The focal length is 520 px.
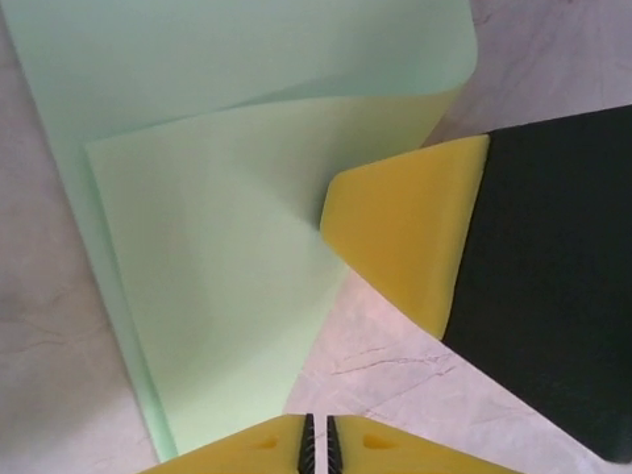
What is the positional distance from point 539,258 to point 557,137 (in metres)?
0.019

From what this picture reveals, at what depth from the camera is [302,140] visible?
109mm

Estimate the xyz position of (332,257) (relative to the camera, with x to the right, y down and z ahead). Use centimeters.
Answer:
(0.4, 0.5, 12.2)

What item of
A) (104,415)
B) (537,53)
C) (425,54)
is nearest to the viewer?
(104,415)

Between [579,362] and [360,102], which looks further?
[360,102]

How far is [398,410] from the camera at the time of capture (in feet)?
0.496

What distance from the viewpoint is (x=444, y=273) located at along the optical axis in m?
0.085

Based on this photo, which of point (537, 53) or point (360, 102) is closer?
point (360, 102)

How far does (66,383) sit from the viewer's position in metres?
0.093

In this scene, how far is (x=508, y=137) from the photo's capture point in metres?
0.083

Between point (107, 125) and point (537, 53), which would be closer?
point (107, 125)

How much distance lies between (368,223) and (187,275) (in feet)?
0.121

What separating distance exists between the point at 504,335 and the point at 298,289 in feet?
0.166

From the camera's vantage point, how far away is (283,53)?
102 millimetres

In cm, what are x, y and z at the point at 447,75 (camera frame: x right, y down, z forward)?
(3.2, -4.0, 12.8)

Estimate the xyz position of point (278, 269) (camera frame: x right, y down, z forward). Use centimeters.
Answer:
(-0.8, 0.7, 11.4)

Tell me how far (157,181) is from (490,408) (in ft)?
0.472

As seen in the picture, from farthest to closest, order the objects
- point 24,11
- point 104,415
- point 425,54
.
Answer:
point 425,54
point 104,415
point 24,11

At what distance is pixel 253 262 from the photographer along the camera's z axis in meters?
0.110

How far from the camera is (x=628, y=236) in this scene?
75 millimetres

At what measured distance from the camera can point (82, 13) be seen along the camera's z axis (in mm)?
80

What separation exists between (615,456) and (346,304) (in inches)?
2.58
